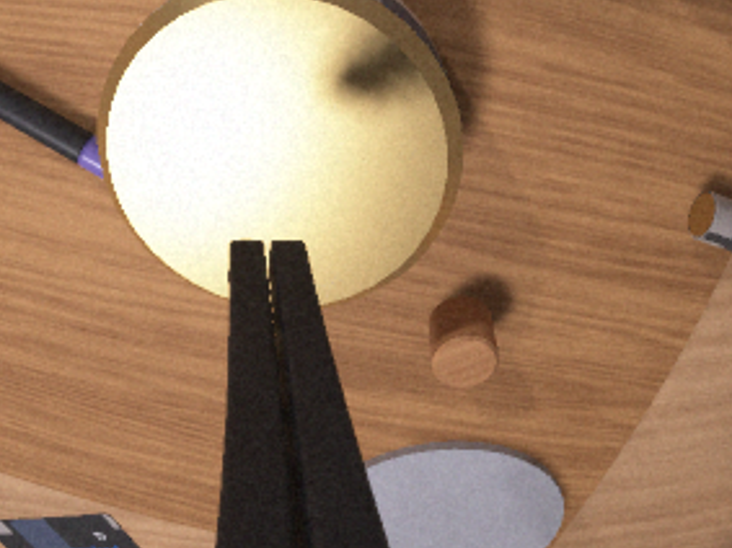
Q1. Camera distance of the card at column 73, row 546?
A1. 30.3 cm.

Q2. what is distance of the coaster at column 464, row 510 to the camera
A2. 26.2 cm.

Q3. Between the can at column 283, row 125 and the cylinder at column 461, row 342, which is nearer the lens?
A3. The can.

